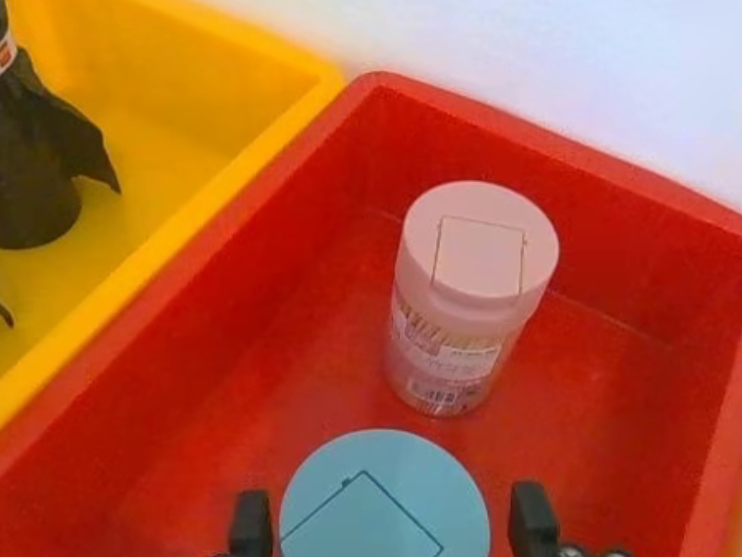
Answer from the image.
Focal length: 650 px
**Question:** For my depth test, please say which of the pale pink-lidded jar and the grey-blue lid is the farther object.
[1] the grey-blue lid
[2] the pale pink-lidded jar
**Answer:** 2

**Question:** Estimate, in the real 3D scene, the distance from the grey-blue lid at pixel (385,526) to the pale pink-lidded jar at pixel (478,250).
[1] 9.4 cm
[2] 16.3 cm
[3] 5.5 cm
**Answer:** 1

**Question:** Looking at the picture, what's the actual width of the pale pink-lidded jar?
[1] 4.5 cm
[2] 2.6 cm
**Answer:** 1

